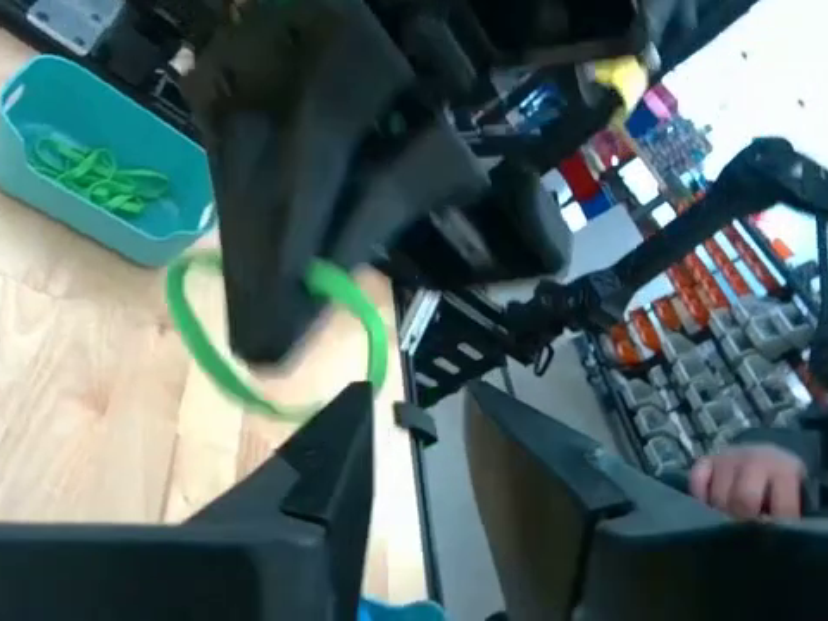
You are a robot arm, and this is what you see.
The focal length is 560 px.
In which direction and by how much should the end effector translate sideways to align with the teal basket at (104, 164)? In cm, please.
I'd say 21.6 centimeters to the left.
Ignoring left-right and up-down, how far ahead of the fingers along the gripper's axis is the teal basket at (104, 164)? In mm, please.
354 millimeters along the approach axis.
